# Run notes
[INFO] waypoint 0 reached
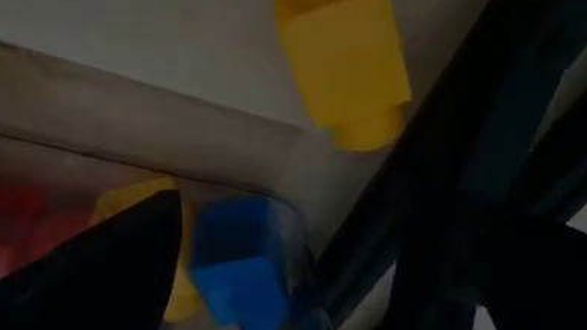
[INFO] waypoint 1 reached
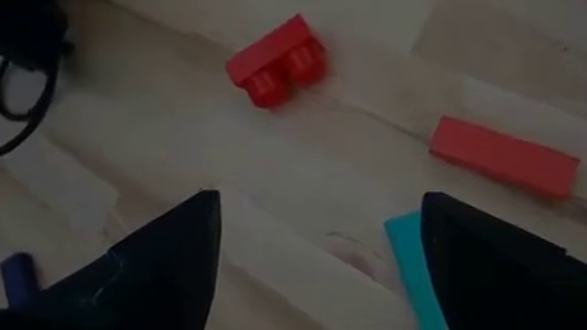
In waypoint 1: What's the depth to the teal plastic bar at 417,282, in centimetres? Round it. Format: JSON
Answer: {"answer_cm": 29}
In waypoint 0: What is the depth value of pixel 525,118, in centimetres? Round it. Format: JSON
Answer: {"answer_cm": 15}
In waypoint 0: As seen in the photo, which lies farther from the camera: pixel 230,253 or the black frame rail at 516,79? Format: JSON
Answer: {"answer": "pixel 230,253"}
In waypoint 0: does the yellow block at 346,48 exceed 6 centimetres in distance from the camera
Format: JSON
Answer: {"answer": true}
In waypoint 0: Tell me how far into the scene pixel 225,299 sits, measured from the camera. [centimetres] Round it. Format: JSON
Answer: {"answer_cm": 20}
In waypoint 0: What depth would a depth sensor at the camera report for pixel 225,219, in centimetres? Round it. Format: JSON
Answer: {"answer_cm": 20}
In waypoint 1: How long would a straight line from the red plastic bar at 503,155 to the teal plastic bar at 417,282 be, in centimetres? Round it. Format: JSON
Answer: {"answer_cm": 9}
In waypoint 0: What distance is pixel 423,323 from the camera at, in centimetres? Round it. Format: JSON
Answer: {"answer_cm": 16}
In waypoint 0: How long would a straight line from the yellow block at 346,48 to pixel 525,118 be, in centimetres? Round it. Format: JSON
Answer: {"answer_cm": 6}
